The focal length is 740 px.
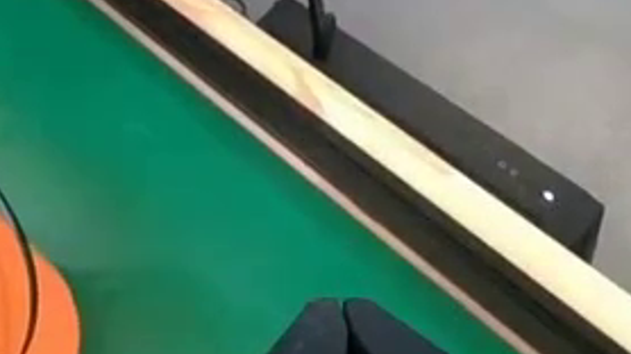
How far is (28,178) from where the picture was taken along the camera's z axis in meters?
0.426

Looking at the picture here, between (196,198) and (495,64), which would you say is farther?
(495,64)

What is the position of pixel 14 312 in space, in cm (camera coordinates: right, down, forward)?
(-11.8, 5.3, 28.2)

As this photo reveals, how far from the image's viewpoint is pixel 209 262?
0.370m

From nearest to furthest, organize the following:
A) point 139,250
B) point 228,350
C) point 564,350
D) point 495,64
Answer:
point 564,350 < point 228,350 < point 139,250 < point 495,64

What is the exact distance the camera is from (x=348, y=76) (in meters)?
0.859

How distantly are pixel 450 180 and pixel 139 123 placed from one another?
0.602ft

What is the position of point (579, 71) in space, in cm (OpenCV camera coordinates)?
(46.5, -18.5, 132.6)

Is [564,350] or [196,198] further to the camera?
[196,198]

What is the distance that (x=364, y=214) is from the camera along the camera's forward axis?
360 millimetres

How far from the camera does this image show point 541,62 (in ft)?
4.441

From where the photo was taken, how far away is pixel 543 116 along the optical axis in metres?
1.306

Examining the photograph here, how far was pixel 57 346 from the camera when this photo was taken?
326 millimetres

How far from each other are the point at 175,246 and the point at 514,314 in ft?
0.561

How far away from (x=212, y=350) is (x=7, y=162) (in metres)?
0.186

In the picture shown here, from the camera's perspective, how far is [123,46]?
1.484 ft

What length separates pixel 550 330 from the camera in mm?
310

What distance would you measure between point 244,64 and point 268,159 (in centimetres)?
5.8

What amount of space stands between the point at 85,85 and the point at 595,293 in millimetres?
311

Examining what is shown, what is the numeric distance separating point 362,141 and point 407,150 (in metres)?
0.023

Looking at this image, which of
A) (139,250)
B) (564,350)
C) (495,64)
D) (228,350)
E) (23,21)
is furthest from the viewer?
(495,64)

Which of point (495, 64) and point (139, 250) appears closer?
point (139, 250)

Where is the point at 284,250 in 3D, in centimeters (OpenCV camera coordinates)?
(-1.6, 3.7, 36.2)
